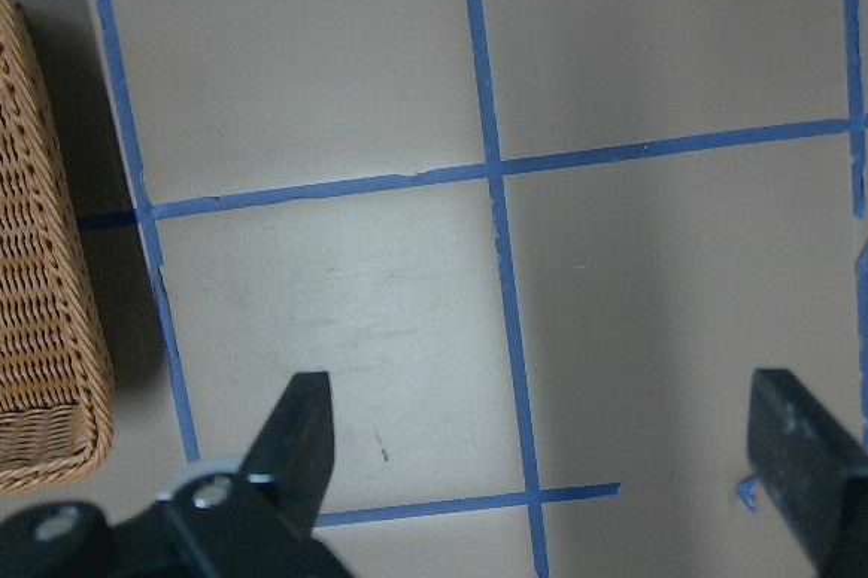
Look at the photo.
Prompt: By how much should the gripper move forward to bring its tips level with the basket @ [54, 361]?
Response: Approximately 11.1 in.

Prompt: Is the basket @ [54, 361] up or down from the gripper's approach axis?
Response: Down.

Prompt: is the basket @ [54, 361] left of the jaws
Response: yes

